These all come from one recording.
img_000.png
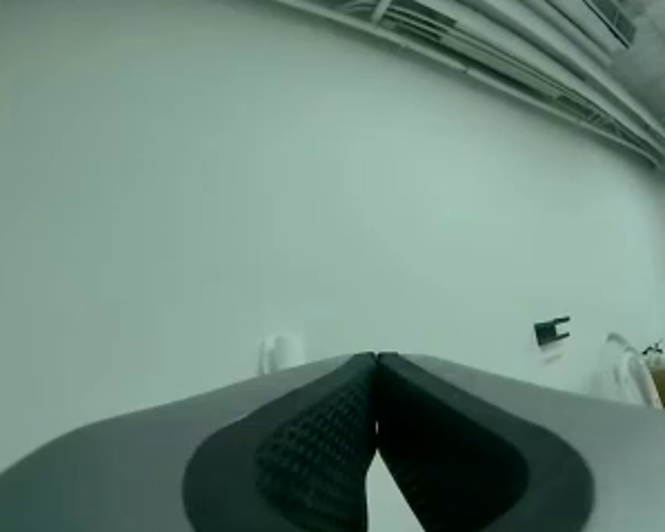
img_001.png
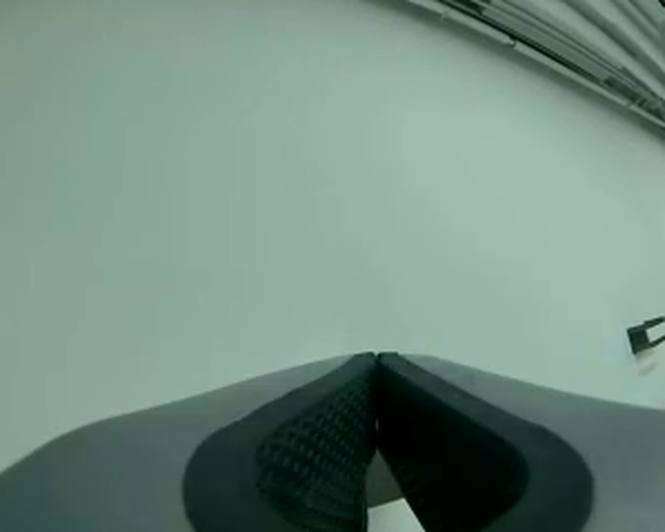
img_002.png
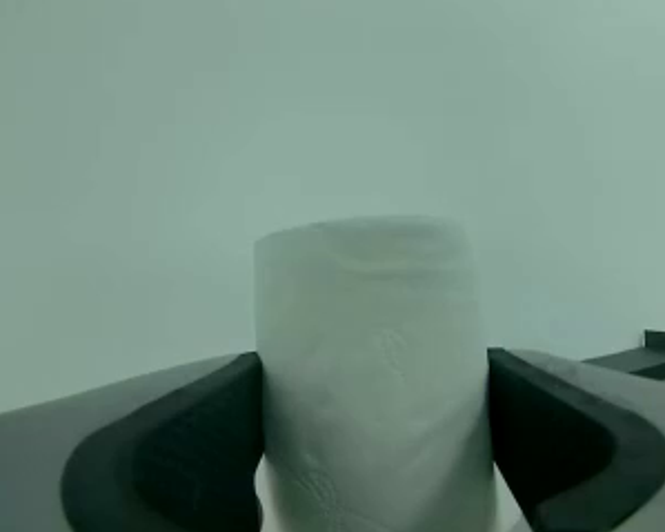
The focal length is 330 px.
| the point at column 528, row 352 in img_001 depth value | 0.82 m. |
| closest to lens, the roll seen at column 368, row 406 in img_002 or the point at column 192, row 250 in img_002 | The roll seen at column 368, row 406 in img_002. |
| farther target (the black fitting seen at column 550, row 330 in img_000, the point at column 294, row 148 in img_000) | The black fitting seen at column 550, row 330 in img_000. |
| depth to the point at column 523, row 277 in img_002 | 0.27 m. |
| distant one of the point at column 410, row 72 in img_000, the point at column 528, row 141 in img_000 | The point at column 528, row 141 in img_000. |
